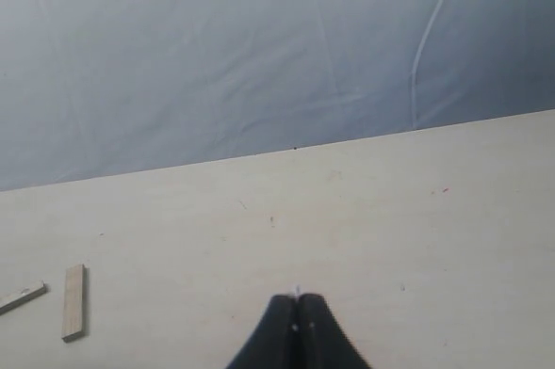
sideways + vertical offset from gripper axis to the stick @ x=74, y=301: Shift 0.219 m left and 0.178 m down.
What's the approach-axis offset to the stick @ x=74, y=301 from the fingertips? 0.302 m ahead.
